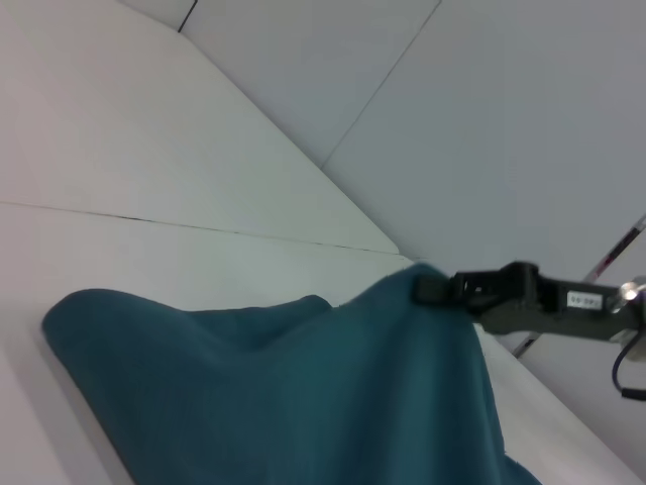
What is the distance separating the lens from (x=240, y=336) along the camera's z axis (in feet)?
1.181

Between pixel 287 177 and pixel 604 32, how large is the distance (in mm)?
411

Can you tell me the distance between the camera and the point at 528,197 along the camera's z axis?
2.524 feet

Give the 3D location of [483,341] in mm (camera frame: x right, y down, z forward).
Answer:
(197, 111, 728)

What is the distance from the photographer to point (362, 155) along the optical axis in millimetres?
897

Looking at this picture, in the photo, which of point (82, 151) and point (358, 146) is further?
point (358, 146)

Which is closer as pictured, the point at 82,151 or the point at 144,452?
the point at 144,452

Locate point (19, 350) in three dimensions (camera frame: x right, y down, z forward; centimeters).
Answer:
(-12.9, 4.5, 27.1)

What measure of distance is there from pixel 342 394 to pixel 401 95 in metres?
0.598

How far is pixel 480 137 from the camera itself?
804 millimetres

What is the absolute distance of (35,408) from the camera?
0.824 ft

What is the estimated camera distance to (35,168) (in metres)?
0.406

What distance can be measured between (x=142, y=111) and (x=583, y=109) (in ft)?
1.665

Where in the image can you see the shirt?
[304,395]

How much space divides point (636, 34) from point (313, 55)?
1.450 ft

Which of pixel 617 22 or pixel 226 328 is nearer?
pixel 226 328

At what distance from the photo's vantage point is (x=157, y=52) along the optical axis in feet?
2.841

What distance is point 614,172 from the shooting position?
720 mm
